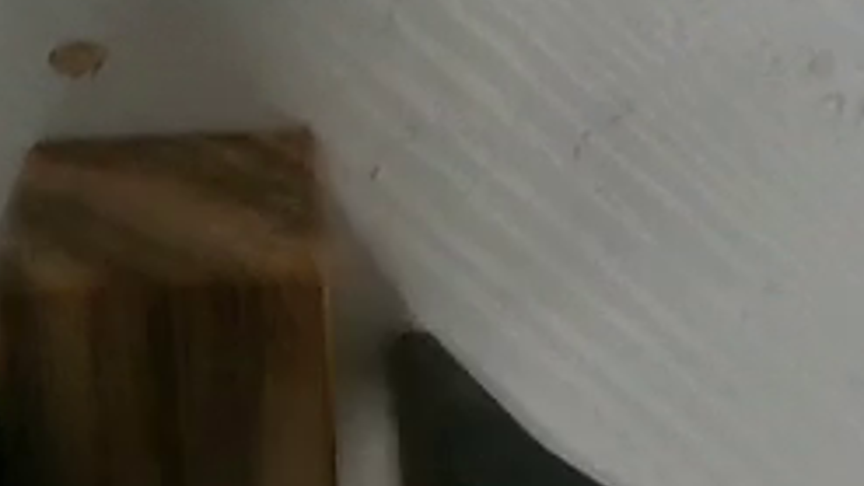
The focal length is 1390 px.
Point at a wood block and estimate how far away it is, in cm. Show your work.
Position in the image: (162, 263)
Opposite edges: (13, 466), (335, 450)
Size in pixels = √((335 − 13)² + (466 − 450)²) = 322 px
Physical size ≈ 2.9 cm
Depth = focal length × physical size ÷ size in pixels = 1390 × 2.9 ÷ 322 = 12.5 cm
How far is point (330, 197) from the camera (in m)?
0.14
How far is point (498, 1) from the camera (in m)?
0.13
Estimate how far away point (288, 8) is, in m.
0.13
